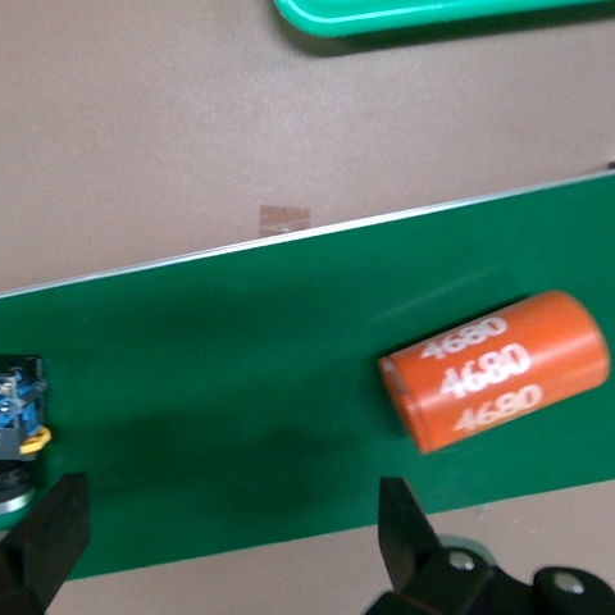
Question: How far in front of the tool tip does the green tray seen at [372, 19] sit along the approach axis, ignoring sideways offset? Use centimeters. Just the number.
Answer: 10.3

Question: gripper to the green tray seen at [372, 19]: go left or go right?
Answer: right

